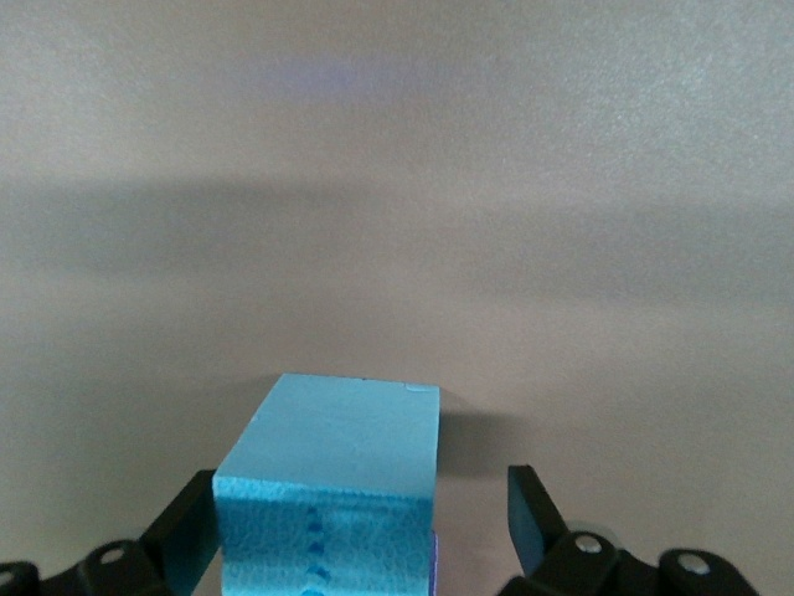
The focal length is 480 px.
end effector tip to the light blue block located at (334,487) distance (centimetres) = 4.4
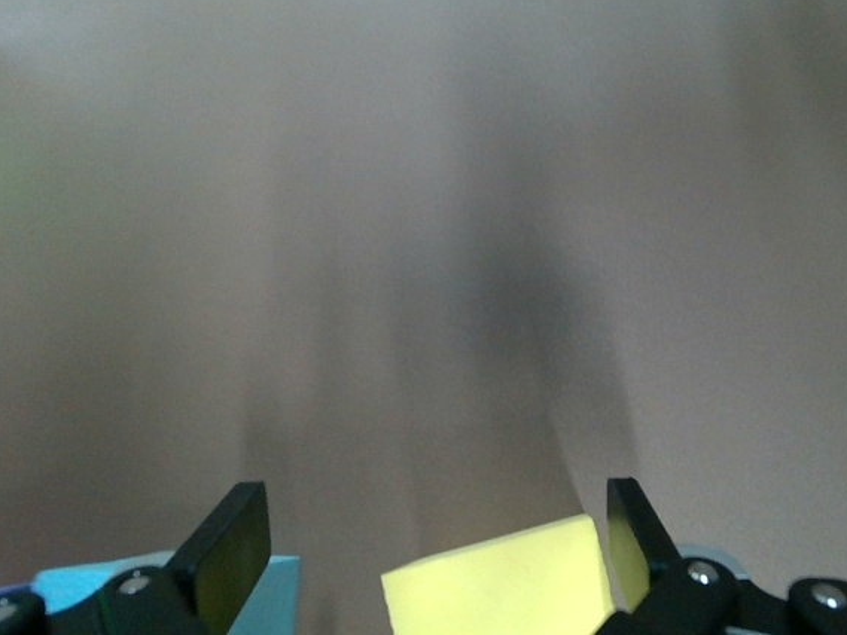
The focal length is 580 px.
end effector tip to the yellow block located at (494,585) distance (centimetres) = 3.3
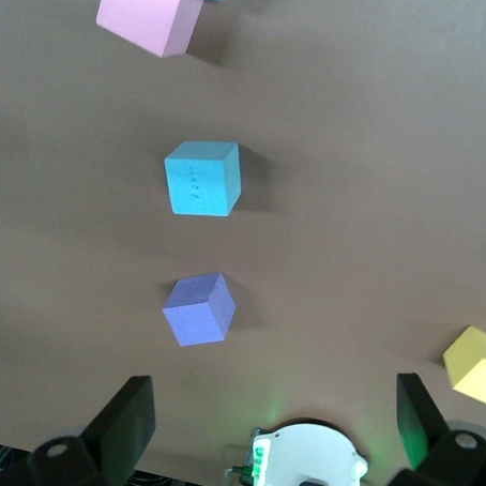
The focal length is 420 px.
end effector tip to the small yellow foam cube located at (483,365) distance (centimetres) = 40.3
